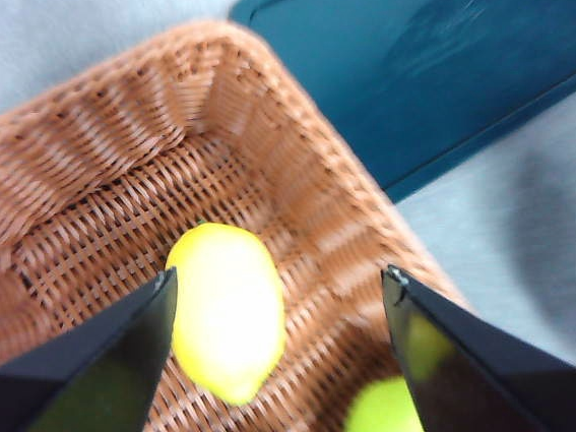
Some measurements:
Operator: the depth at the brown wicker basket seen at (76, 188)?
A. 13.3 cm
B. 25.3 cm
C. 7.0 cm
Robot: B
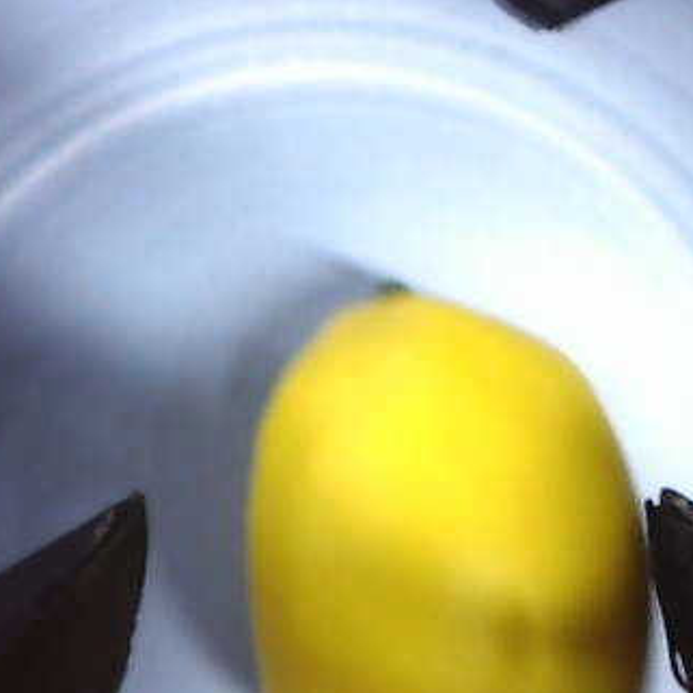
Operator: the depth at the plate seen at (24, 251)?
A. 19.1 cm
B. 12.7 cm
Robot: A
